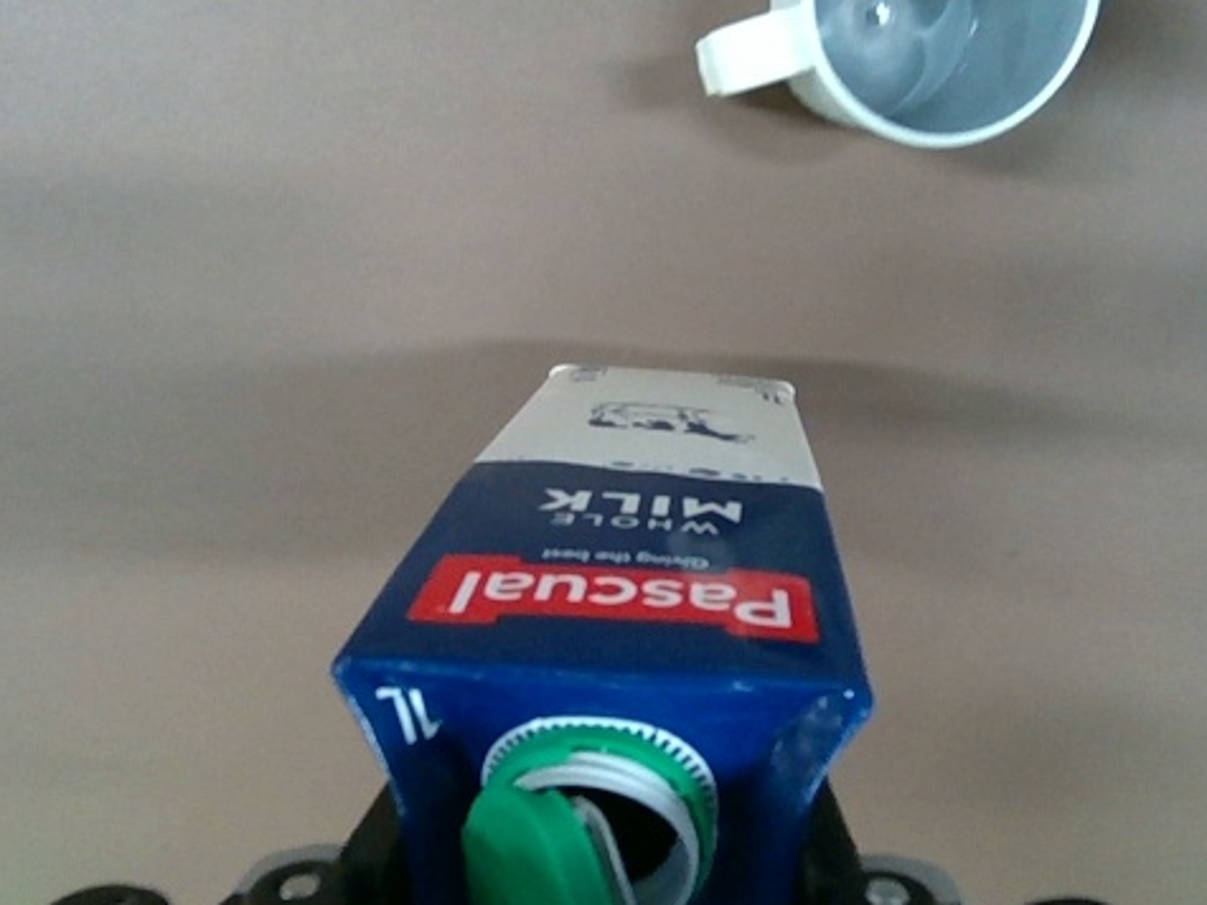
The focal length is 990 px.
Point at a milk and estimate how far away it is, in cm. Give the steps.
Location: (621, 608)
Edge pixels: (360, 718), (868, 709)
Span in pixels = √((868 - 360)² + (718 - 709)²) = 508 px
Real span ≈ 6.4 cm
Distance from the camera = focal length × real span / span in pixels = 990 × 6.4 / 508 = 12.5 cm
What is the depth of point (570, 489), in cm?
18.3
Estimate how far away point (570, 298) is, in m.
0.39
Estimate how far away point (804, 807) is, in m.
0.13
